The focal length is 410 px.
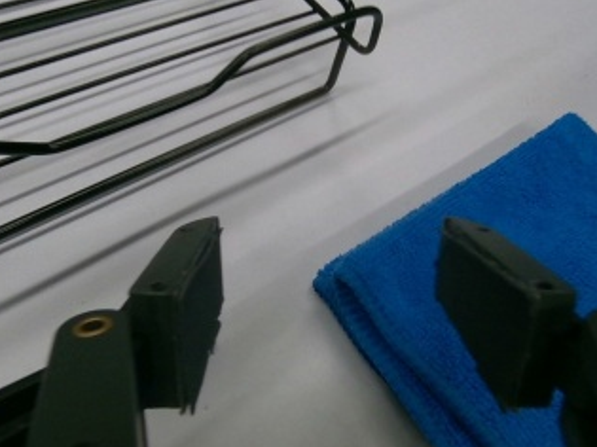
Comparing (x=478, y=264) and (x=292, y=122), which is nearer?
(x=478, y=264)

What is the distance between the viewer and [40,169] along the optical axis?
0.156m

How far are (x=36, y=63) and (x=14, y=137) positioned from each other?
4.4cm

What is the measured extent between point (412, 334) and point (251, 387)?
0.054m

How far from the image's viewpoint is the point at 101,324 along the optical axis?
6.6 cm

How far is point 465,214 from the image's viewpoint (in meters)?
0.152

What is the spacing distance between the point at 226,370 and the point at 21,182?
0.345 ft

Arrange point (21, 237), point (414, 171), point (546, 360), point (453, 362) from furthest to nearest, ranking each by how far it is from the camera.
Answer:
point (414, 171)
point (21, 237)
point (453, 362)
point (546, 360)

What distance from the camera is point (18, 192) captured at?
5.90 inches

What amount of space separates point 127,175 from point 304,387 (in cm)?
10.3

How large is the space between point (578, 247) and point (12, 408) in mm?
178

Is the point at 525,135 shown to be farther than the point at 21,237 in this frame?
Yes

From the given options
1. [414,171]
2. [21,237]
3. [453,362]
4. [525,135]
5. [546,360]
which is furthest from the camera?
[525,135]

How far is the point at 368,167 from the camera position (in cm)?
18.0

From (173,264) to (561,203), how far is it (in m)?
0.159

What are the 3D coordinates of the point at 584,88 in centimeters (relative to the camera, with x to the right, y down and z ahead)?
(16.0, -7.6, 23.2)

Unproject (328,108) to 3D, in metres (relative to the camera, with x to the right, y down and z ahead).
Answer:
(0.014, -0.054, 0.195)

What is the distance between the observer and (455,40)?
23.7 cm

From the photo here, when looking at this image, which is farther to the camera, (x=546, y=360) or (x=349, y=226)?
(x=349, y=226)

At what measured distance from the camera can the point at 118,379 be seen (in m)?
0.054

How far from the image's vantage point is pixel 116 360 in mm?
57

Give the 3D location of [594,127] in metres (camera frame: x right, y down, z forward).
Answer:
(0.153, -0.050, 0.216)

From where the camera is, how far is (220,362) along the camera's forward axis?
0.430ft
